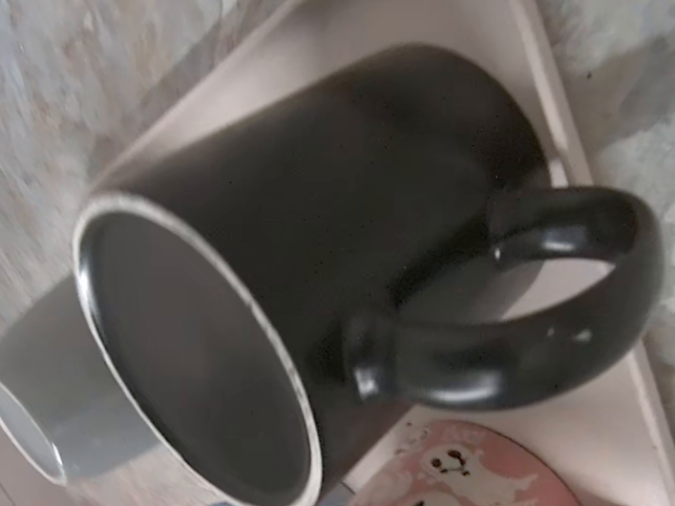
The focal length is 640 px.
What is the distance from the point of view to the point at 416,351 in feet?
0.37

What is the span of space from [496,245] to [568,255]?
1.6 centimetres

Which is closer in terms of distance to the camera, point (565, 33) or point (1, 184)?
point (565, 33)

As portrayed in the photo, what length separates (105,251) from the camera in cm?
14.7

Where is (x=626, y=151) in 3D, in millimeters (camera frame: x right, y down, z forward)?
(70, -21, 165)

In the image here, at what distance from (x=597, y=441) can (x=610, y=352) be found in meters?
0.11

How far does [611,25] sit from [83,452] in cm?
21.1

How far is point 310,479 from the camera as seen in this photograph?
0.13 m

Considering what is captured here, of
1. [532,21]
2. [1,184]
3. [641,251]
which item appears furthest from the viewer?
[1,184]

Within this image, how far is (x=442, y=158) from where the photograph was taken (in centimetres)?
15.2

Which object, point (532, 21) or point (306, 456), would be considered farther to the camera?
point (532, 21)

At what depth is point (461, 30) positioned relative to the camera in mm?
179

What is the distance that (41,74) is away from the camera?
0.33 meters

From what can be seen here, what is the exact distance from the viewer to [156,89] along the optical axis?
27.8 centimetres

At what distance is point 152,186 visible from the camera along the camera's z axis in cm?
12.7

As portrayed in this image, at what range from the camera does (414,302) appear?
0.442ft

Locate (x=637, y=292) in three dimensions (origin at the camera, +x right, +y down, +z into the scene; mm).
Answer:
(52, 7, 113)

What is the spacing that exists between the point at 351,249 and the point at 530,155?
0.07 metres

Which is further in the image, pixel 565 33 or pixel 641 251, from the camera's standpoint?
pixel 565 33

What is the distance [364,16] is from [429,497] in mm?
137

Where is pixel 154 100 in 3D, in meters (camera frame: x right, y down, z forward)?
(-0.075, -0.054, 0.282)

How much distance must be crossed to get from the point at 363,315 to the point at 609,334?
0.04 m

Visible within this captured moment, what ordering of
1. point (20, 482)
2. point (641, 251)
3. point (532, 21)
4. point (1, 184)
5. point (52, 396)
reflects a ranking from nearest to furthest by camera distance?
point (641, 251), point (532, 21), point (52, 396), point (1, 184), point (20, 482)
